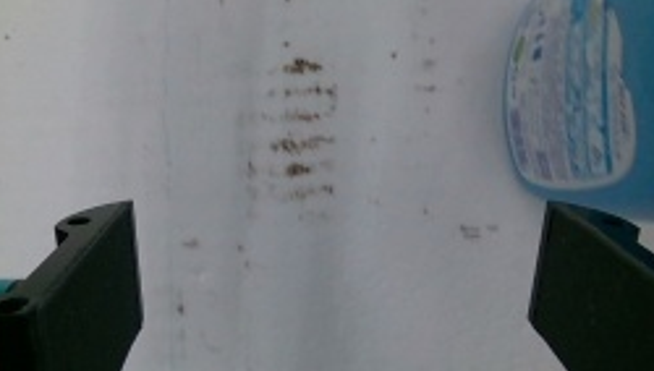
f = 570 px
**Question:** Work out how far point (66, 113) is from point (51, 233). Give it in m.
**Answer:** 0.058

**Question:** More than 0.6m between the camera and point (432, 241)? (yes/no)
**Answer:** no

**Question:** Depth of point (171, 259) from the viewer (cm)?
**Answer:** 25.8

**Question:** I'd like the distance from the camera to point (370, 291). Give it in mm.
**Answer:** 253

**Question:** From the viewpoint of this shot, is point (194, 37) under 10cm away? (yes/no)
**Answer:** no

